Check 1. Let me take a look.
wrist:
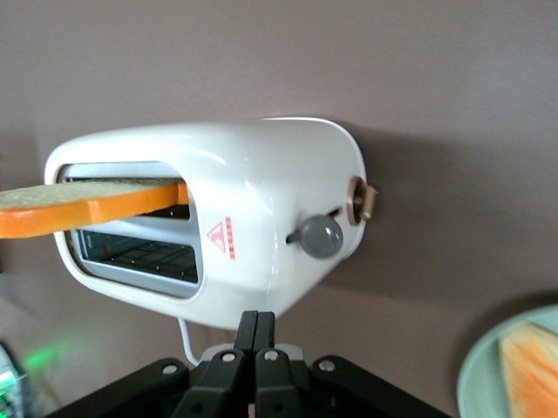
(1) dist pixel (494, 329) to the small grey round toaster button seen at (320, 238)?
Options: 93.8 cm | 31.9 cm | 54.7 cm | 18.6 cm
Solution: 18.6 cm
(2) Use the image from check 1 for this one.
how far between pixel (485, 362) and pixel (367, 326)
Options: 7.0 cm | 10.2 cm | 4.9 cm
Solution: 10.2 cm
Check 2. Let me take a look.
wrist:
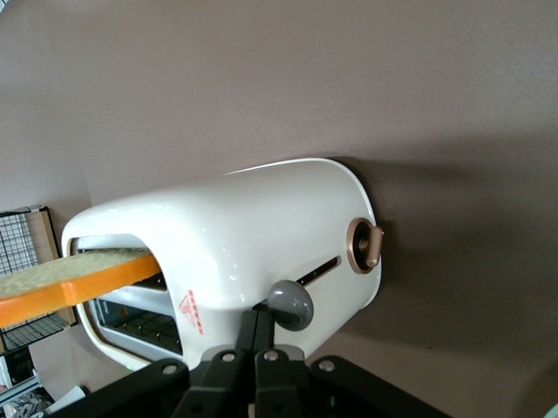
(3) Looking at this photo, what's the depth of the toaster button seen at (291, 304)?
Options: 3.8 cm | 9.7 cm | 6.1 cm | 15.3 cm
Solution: 15.3 cm
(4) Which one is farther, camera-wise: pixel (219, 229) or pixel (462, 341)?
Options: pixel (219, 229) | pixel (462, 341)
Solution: pixel (462, 341)
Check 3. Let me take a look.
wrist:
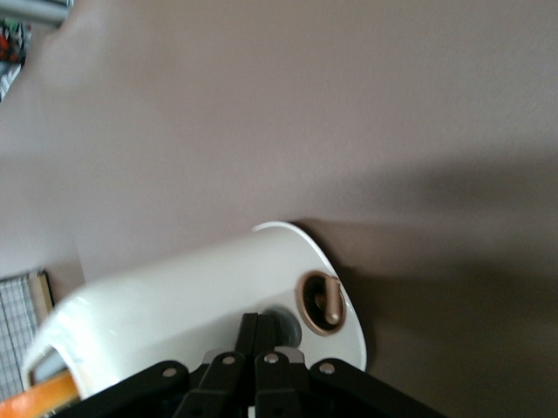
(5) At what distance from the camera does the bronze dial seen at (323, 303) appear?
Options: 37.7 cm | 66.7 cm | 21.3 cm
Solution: 21.3 cm
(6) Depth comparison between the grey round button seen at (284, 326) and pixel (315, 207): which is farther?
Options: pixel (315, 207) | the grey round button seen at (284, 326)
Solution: pixel (315, 207)
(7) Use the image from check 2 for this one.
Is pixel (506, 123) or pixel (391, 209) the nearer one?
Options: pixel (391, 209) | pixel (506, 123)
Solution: pixel (506, 123)
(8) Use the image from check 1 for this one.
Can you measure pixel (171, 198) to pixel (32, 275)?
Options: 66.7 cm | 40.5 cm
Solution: 66.7 cm
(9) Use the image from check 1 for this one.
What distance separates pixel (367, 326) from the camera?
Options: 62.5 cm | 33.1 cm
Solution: 33.1 cm
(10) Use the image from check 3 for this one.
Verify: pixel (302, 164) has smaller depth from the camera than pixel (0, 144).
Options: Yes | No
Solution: Yes
